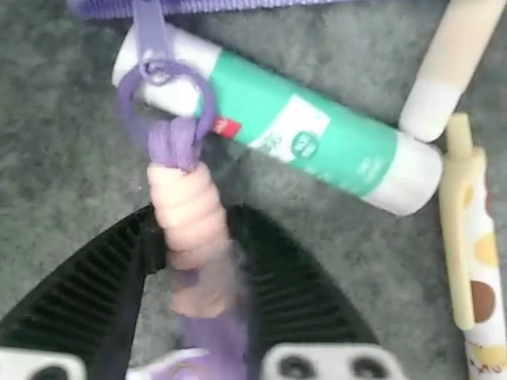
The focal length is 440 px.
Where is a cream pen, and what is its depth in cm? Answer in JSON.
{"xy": [458, 30], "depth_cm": 11.4}
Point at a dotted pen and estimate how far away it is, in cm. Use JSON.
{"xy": [472, 244], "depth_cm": 11.9}
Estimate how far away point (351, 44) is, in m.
0.121
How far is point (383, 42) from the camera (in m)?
0.122
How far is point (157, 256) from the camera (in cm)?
11.3
